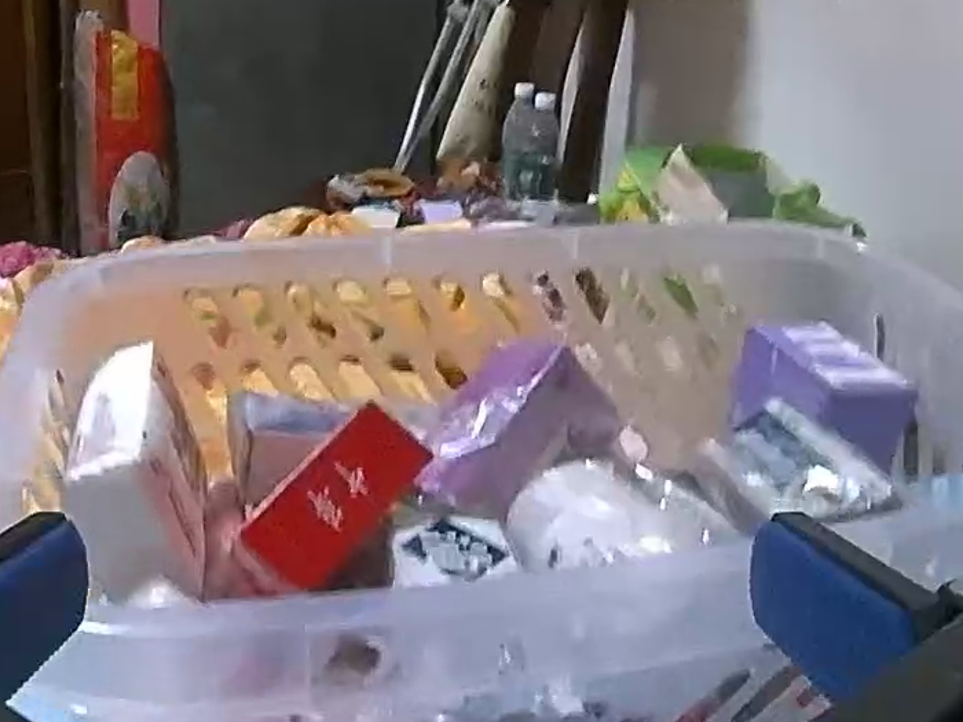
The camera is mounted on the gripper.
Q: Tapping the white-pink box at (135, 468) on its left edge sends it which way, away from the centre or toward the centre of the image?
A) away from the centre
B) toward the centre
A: B
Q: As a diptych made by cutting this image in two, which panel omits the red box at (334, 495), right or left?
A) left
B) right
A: B
